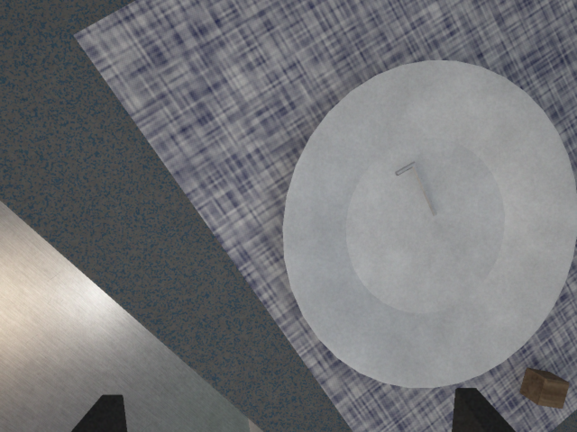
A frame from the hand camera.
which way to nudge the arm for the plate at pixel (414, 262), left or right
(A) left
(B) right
B
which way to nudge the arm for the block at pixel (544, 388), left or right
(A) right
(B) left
A
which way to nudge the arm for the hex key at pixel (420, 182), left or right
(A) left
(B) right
B
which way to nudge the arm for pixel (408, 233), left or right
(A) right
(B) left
A
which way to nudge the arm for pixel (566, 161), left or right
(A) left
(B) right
B
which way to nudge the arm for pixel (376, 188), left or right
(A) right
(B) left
A
